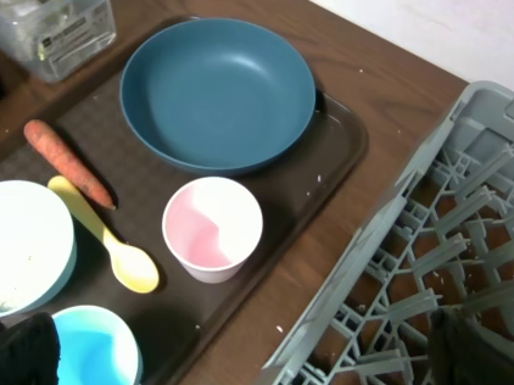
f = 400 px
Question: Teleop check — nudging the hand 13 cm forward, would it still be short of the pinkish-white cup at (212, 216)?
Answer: Yes

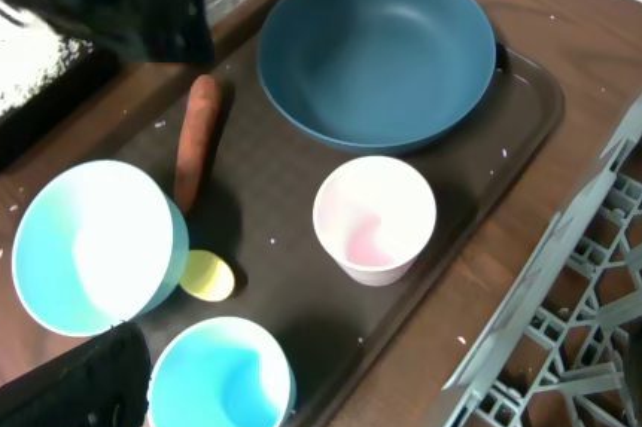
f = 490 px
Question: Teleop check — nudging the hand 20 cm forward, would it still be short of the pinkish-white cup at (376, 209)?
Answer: Yes

